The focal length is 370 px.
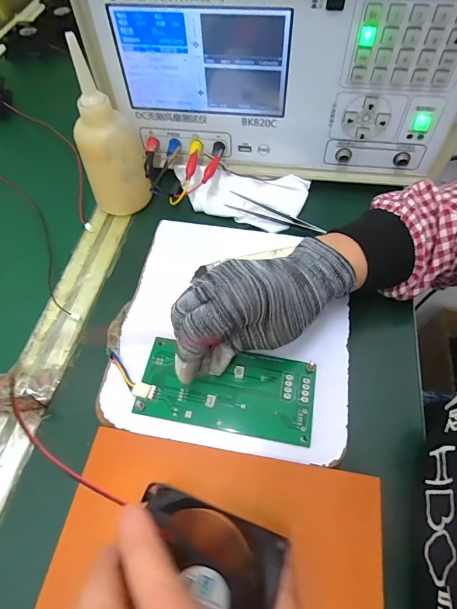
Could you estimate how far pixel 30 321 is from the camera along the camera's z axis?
0.542 meters

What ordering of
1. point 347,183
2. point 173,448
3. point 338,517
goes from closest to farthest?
point 338,517
point 173,448
point 347,183

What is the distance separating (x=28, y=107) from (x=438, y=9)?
2.250 ft

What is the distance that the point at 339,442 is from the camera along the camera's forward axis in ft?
0.896

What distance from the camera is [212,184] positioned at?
1.362 ft

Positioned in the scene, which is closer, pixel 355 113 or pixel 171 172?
pixel 355 113

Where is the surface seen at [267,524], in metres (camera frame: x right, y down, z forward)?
(0.024, 0.136, 0.231)

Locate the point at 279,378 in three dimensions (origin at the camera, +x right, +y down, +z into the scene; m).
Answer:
(0.040, 0.059, 0.296)

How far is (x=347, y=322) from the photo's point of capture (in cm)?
32.3

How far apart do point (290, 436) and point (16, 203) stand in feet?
1.558

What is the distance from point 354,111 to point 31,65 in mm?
596

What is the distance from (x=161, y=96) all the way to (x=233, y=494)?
365 mm

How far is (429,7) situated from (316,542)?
387mm

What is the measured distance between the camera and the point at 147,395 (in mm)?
286

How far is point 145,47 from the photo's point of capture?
0.341 meters

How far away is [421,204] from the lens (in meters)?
0.315

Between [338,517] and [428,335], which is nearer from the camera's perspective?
[338,517]

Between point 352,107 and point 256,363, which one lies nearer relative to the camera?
point 256,363

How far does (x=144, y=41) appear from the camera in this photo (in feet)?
1.106

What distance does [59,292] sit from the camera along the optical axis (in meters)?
0.366

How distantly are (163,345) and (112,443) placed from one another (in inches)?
3.32

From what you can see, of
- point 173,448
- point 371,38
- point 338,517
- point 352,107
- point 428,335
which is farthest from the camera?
point 428,335

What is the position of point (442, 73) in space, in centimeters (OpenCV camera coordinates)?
(18.0, -19.4, 31.4)
